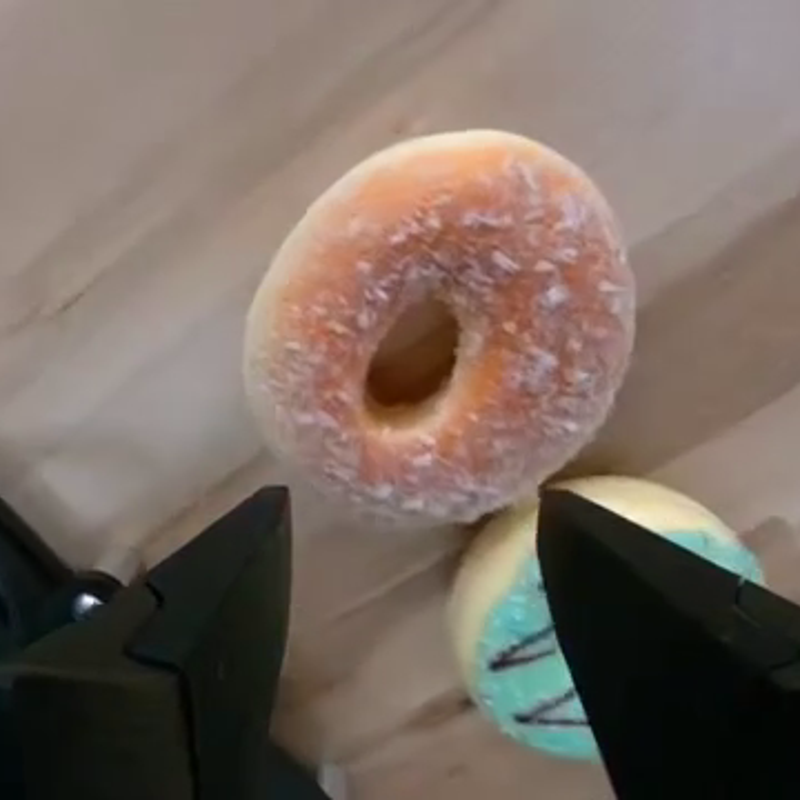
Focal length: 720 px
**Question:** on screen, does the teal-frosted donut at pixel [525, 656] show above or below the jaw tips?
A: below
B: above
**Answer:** A

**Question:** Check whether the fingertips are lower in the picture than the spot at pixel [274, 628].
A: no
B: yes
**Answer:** A

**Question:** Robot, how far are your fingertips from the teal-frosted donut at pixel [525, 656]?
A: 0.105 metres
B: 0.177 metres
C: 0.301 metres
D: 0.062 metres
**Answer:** A

